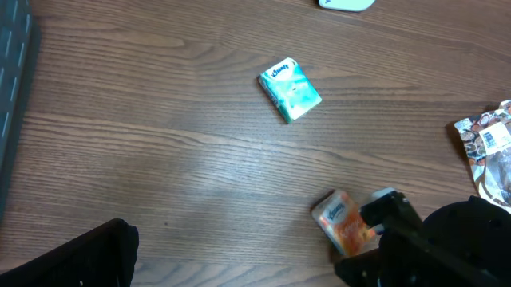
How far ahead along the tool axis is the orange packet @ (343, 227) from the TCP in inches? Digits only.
7.0
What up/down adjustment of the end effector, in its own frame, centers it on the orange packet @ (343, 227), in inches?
down 6.6
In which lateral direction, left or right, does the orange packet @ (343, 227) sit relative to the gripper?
right
